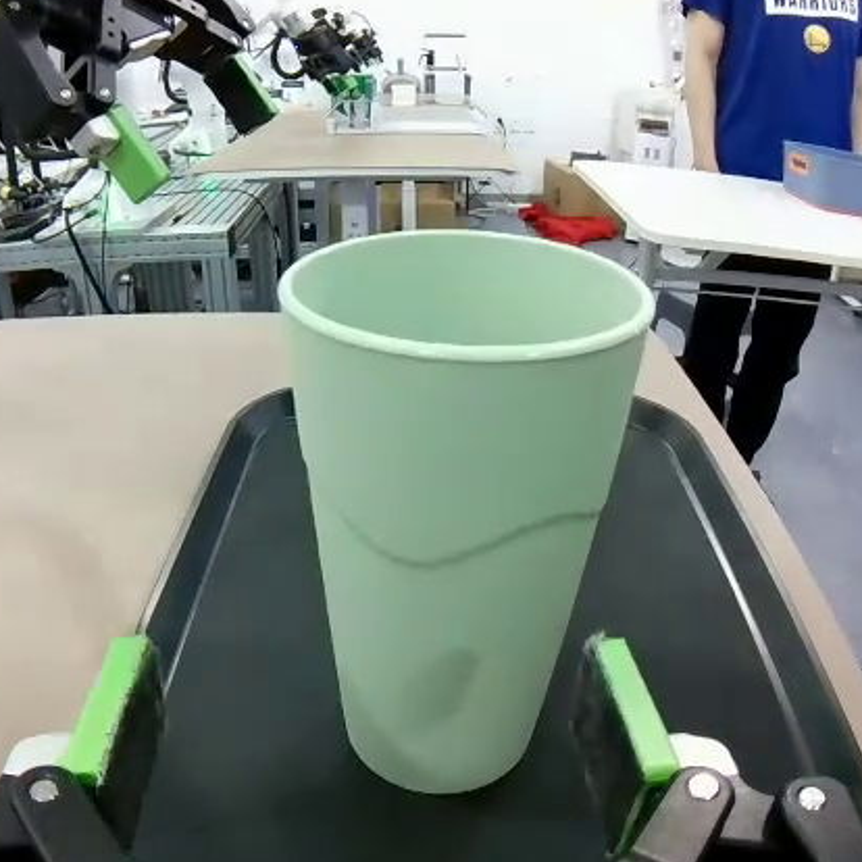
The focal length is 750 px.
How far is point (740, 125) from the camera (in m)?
1.343
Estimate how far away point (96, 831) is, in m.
0.081
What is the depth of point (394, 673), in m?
0.195
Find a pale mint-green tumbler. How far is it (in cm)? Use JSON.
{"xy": [463, 363], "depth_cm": 13.7}
